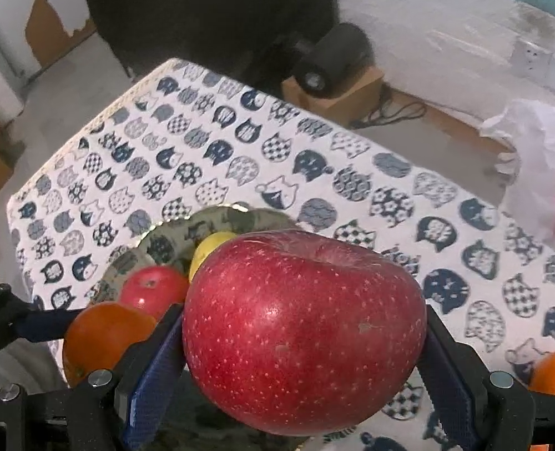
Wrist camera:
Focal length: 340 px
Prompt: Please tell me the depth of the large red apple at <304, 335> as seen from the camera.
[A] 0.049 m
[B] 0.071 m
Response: B

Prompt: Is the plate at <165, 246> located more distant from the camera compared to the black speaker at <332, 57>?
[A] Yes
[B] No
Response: B

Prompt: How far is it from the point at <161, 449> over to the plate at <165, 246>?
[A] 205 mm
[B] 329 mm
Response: A

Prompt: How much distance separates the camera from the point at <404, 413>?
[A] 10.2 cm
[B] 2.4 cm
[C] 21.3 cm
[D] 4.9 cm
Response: C

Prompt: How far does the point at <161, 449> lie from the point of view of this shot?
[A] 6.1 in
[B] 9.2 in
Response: B

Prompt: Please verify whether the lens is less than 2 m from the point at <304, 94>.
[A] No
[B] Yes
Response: B

